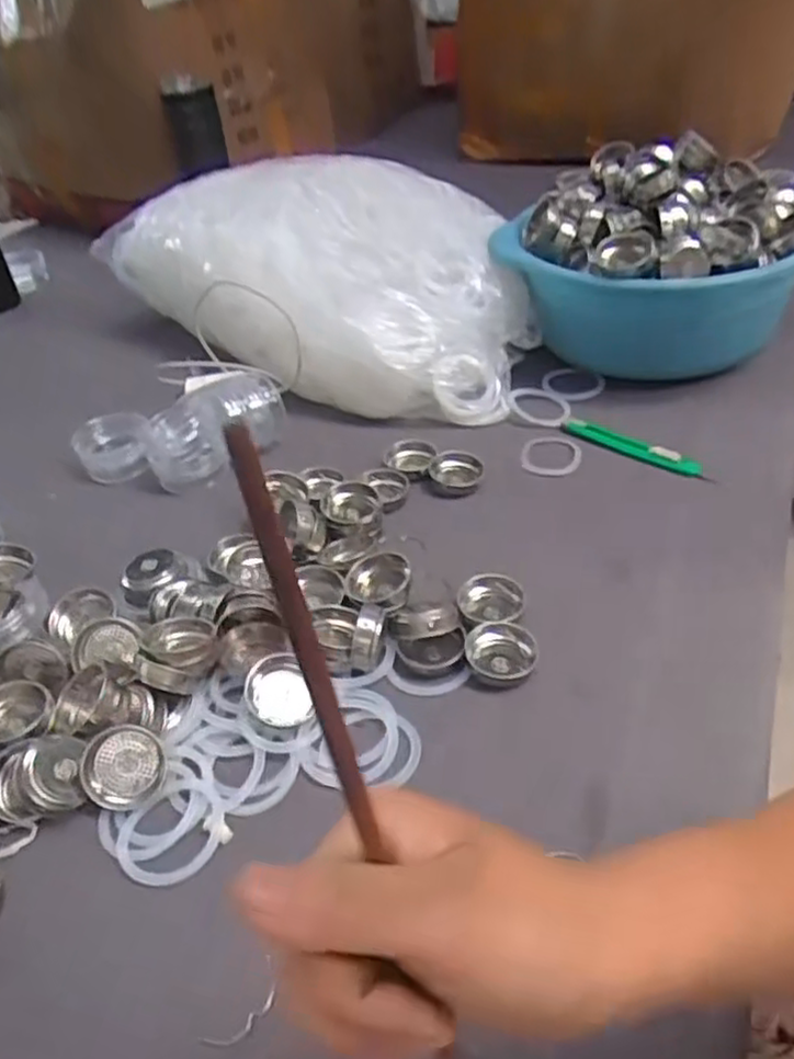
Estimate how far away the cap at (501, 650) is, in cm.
49.4
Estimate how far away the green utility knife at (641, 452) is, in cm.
65.9
